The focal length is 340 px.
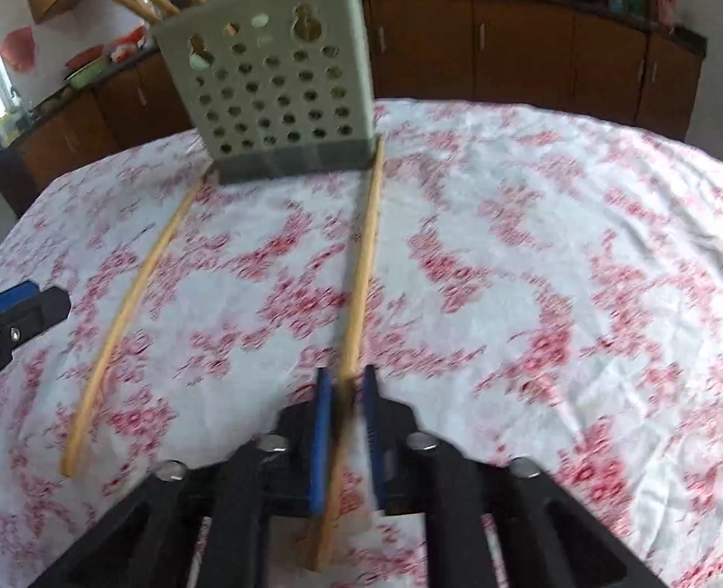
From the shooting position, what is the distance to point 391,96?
1.206m

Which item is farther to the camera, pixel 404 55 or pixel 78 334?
pixel 404 55

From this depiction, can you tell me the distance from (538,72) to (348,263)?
1.382m

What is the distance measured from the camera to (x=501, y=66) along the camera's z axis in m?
1.008

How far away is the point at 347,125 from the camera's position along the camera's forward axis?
7.97 inches

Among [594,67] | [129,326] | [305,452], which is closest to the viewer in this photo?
[305,452]

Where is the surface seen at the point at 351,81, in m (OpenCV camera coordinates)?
(-0.005, -0.129, 0.175)

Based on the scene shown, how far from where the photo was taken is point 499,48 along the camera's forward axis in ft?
3.120

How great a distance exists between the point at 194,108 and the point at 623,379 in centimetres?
29.5

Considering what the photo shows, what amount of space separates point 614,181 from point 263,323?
0.881 feet

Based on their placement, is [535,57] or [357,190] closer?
[357,190]

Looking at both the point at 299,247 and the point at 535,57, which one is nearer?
the point at 299,247

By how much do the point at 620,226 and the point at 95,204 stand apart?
1.566 ft

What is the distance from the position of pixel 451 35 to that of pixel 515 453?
1.352m

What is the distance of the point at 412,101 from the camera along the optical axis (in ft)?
0.965

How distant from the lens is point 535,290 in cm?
14.8

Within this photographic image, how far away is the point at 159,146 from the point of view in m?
0.337

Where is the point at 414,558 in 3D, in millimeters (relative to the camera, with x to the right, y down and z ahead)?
(19, 90, 88)

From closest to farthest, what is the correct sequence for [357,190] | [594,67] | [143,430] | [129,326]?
1. [143,430]
2. [129,326]
3. [357,190]
4. [594,67]

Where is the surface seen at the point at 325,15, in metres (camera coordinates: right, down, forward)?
(-0.018, -0.153, 0.138)

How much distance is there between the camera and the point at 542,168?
0.211m

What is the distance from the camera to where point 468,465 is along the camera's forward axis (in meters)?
0.069

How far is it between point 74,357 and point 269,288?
144 millimetres
